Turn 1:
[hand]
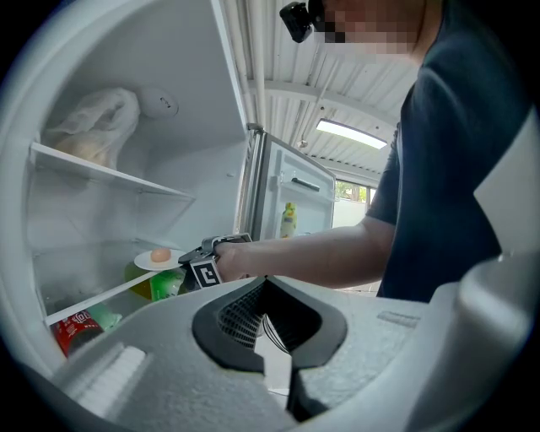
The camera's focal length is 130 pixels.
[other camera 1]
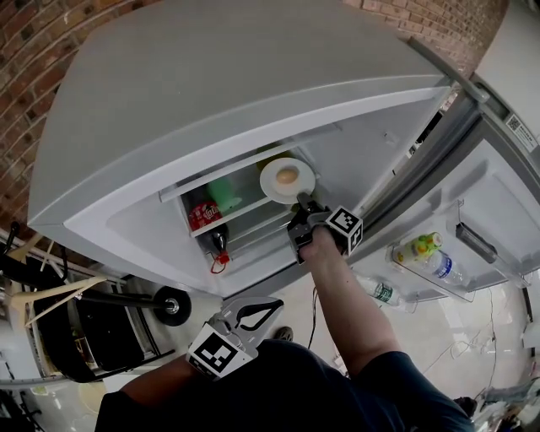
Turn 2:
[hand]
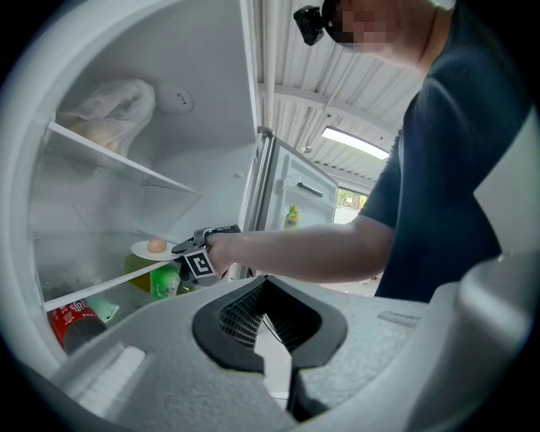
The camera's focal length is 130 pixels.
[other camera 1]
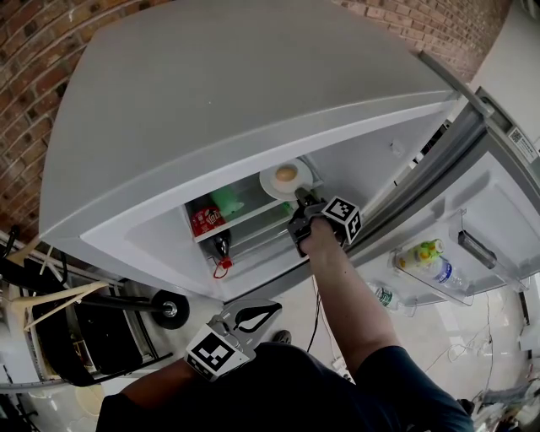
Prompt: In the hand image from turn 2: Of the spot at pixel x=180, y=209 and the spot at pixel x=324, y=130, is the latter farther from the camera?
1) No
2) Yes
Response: 2

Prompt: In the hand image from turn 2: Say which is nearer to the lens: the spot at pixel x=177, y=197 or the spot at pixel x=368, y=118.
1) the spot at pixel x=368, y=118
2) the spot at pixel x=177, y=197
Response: 2

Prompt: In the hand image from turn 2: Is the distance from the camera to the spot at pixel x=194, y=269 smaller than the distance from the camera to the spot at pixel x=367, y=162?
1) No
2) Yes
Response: 2

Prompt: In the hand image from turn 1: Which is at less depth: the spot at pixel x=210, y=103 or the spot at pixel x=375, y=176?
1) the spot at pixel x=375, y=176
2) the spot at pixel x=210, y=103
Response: 2

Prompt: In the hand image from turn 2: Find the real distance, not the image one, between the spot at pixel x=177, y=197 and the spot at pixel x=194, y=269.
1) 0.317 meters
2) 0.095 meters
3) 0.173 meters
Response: 1

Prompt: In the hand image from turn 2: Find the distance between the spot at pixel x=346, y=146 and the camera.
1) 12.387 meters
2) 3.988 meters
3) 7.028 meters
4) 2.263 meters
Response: 4

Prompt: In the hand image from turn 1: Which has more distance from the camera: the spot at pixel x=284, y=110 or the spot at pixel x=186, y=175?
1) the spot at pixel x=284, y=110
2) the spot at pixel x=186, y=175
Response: 1

